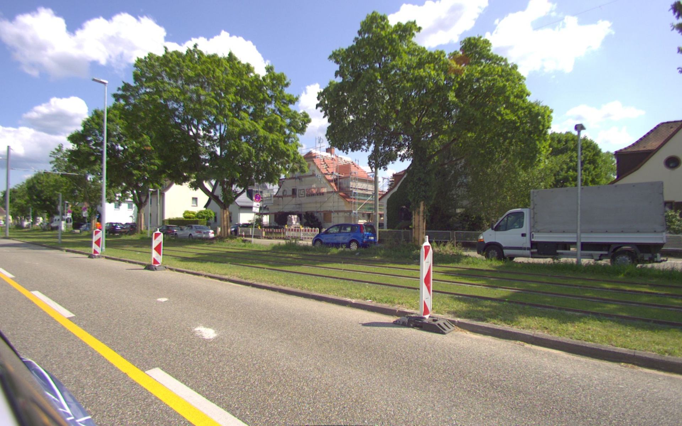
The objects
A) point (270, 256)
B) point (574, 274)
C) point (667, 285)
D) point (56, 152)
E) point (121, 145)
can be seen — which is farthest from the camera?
point (56, 152)

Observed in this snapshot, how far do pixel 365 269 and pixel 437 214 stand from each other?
608 inches

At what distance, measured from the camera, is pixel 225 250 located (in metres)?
20.4

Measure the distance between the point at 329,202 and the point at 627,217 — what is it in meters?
29.0

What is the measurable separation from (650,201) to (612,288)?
4955mm

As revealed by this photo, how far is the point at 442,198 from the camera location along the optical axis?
23.9 meters

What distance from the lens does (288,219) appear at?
3684cm

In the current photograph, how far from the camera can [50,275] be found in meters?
9.93

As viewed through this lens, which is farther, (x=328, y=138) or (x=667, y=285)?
(x=328, y=138)

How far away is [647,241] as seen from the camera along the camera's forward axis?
436 inches

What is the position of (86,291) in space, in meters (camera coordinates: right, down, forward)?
(-5.28, 1.64, 7.49)

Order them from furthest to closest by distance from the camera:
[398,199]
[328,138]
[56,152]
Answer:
[56,152] → [398,199] → [328,138]

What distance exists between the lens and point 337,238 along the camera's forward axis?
19.6 meters

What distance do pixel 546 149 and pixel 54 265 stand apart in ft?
60.5

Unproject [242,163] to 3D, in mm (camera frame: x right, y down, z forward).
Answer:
(-7103, -3526, 26861)

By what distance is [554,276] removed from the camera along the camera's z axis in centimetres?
1019

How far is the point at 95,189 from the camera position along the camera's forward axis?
45925 mm

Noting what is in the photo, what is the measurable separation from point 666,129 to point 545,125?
17719 millimetres

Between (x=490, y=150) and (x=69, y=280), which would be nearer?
(x=69, y=280)

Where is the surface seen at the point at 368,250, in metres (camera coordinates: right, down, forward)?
(1.59, 1.86, 17.44)

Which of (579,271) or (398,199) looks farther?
(398,199)

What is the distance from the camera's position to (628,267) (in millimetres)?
10168

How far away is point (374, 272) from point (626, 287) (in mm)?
6226
